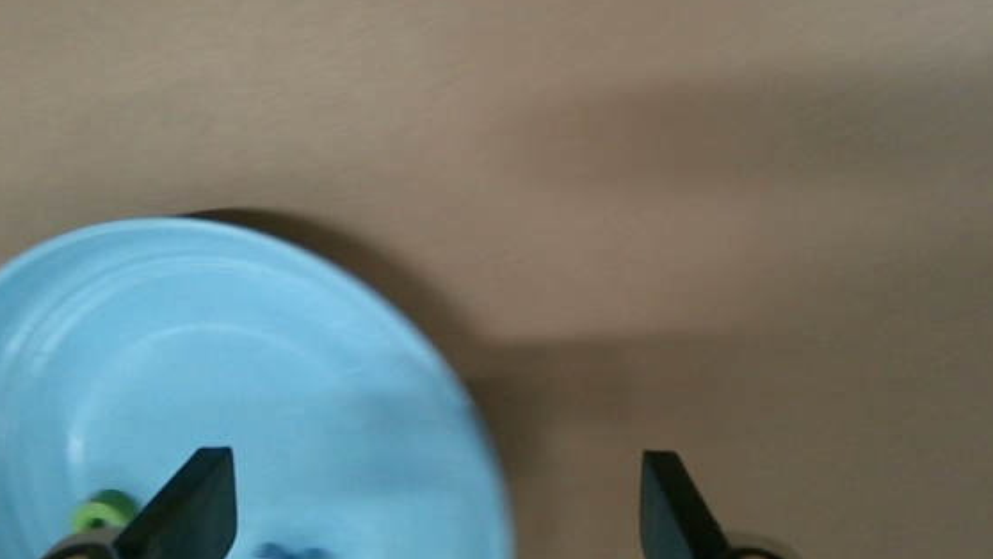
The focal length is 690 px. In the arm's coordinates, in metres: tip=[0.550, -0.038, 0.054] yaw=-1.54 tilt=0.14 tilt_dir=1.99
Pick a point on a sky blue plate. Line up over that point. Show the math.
Sky blue plate: pixel (132, 344)
Where the gripper would land: (462, 422)
Error right in the image: about -0.115 m
Error up in the image: about 0.017 m
Image right, in the arm's axes = (cos(yaw), sin(yaw)) = (cos(-1.54), sin(-1.54)) = (0.031, -1.000)
Image up, in the arm's axes = (-sin(yaw), cos(yaw)) = (1.000, 0.031)
Move = error right * image right + error up * image up = -0.115 * (0.031, -1.000) + 0.017 * (1.000, 0.031) = (0.013, 0.116) m
Target = tip + move = (0.550, -0.038) + (0.013, 0.116) = (0.563, 0.078) m
Length of the move = sqrt(0.013^2 + 0.116^2) = 0.117 m
Already lined up (within 0.02 m)? 0.117 >= 0.02, so no
